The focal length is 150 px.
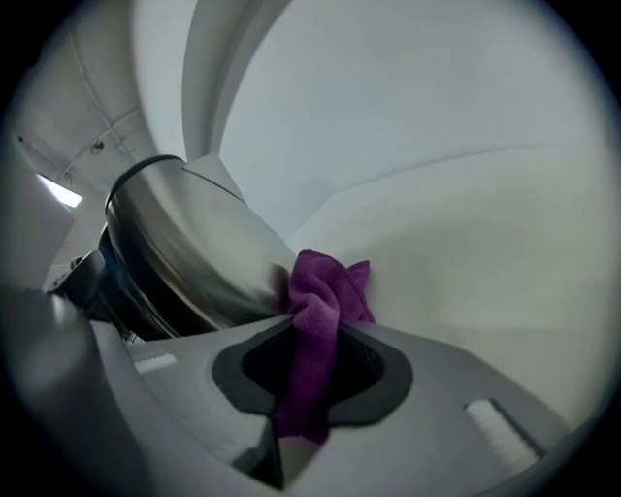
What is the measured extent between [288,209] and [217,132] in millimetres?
540

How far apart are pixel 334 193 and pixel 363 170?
0.482ft

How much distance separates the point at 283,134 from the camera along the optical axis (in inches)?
15.64

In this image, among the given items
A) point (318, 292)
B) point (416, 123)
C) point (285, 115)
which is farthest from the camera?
point (285, 115)

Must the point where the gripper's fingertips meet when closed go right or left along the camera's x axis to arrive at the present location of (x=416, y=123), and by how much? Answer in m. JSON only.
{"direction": "right", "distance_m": 0.214}

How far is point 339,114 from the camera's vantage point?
275 millimetres

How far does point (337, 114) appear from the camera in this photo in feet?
0.91

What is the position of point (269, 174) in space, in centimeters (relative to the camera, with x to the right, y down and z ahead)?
(-19.9, -31.5, 59.4)

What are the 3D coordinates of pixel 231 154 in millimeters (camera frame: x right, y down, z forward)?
(-428, -469, 627)

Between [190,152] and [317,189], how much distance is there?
0.93 metres

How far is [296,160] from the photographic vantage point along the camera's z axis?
46.2 centimetres

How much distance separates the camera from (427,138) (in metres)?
0.22

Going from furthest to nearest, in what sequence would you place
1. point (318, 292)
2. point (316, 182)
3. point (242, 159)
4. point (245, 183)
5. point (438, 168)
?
point (245, 183) > point (242, 159) > point (316, 182) > point (438, 168) > point (318, 292)

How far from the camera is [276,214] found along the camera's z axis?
2.762 ft

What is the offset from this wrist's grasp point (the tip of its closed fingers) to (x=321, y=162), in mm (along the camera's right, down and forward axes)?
(29, -310, 311)

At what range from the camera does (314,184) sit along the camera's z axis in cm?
51.0

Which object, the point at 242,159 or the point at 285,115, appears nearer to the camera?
the point at 285,115

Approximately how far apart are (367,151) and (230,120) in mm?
566

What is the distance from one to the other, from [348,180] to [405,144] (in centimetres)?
18.9

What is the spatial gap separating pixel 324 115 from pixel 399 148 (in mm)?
198

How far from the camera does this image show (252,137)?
0.47 meters

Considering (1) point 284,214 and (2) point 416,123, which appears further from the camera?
(1) point 284,214

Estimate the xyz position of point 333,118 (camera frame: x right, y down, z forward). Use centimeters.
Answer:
(4.6, -31.0, 29.1)

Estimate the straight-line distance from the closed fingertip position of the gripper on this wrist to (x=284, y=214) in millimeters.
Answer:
735

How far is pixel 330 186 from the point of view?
0.48 meters

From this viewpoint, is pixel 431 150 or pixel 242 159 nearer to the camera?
pixel 431 150
